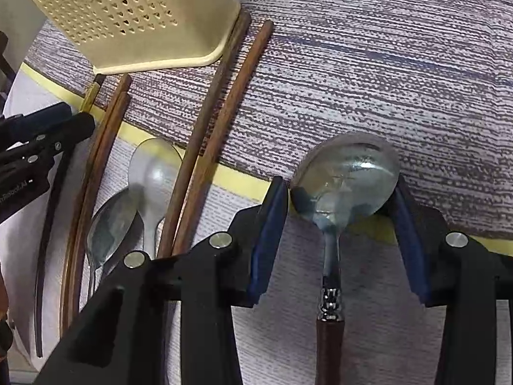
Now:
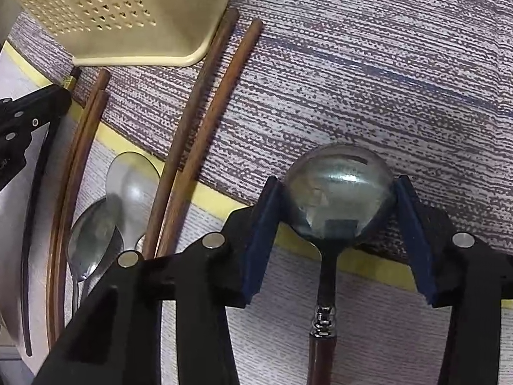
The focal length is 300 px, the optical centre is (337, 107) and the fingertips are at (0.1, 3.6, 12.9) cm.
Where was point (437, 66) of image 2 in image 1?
[434, 47]
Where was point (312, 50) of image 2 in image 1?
[320, 43]
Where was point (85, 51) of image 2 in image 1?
[107, 60]
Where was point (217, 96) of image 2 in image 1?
[235, 87]
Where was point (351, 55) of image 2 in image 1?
[355, 44]
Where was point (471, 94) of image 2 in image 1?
[469, 69]
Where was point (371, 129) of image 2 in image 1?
[379, 104]
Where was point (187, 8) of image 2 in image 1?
[204, 10]
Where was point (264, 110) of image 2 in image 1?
[279, 96]
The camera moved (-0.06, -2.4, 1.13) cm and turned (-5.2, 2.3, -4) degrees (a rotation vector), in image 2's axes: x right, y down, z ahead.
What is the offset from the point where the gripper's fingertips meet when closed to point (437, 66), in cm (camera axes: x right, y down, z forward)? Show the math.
Match in image 1: (434, 47)
Lens distortion: small
Corrected for the turn = (434, 47) rotated by (5.2, -2.3, 4) degrees = (428, 26)
Disparity in y = 26 − 66 = -40 px
Pixels from centre = 26 − 107 = -81 px
Depth = (focal length × move down − pixels from centre × move ahead) ÷ disparity = (300 × (-2.4) − (-81) × 1.13) ÷ (-40) = (-720 − (-91.53)) ÷ (-40) = -628.47 ÷ (-40) = 15.7 cm
Right of the camera ≈ 5.4 cm
Down from the camera ≈ -2.3 cm
Offset = (right, down, depth) − fingertips = (5.4, -2.3, 15.7) − (0.1, 3.6, 12.9) = (5.3, -5.9, 2.8) cm
Is that point where the fingertips would close? no
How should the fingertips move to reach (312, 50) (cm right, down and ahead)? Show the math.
Match in image 1: (320, 43)
Lens distortion: small
Corrected for the turn = (320, 43) rotated by (5.2, -2.3, 4) degrees = (313, 12)
Disparity in y = 12 − 50 = -38 px
Pixels from centre = 12 − 107 = -95 px
Depth = (focal length × move down − pixels from centre × move ahead) ÷ disparity = (300 × (-2.4) − (-95) × 1.13) ÷ (-38) = (-720 − (-107.35)) ÷ (-38) = -612.65 ÷ (-38) = 16.1 cm
Right of the camera = (x − centre x) × depth ÷ focal length = (312 − 337) × 16.1 ÷ 300 = -1.3 cm
Down from the camera = (y − centre y) × depth ÷ focal length = (50 − 107) × 16.1 ÷ 300 = -3.1 cm
Offset = (right, down, depth) − fingertips = (-1.3, -3.1, 16.1) − (0.1, 3.6, 12.9) = (-1.4, -6.7, 3.2) cm
Is that point where the fingertips would close? no
